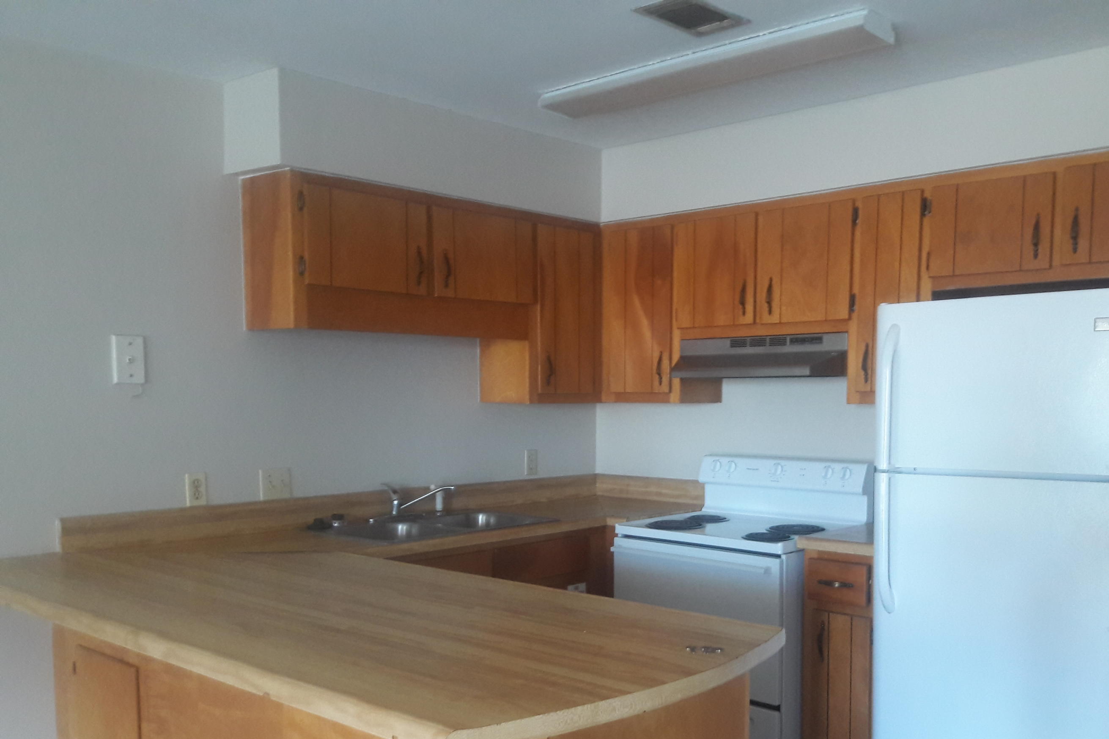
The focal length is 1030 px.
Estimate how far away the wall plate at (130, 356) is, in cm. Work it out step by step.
Edge pixels: (128, 335), (128, 383)
Physical size: about 15.4 cm
Size in the image = 383 - 335 = 48 px
Depth = focal length * physical size / size in the image = 1030 * 15.4 / 48 = 330.5 cm
